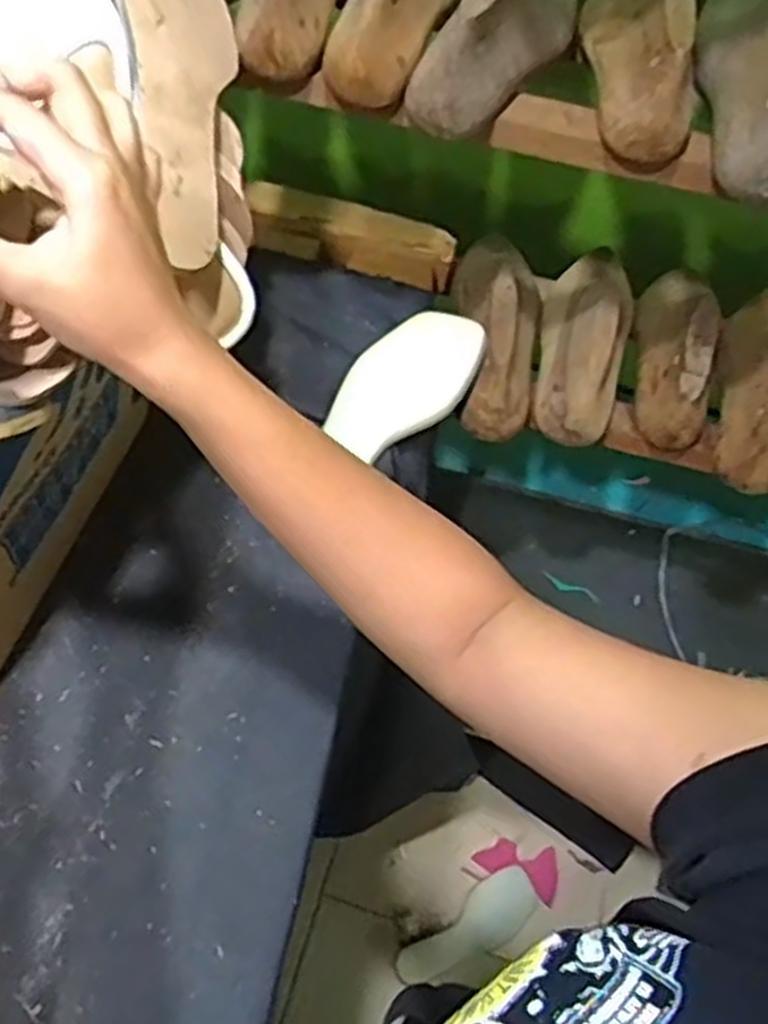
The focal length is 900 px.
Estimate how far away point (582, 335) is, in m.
0.74
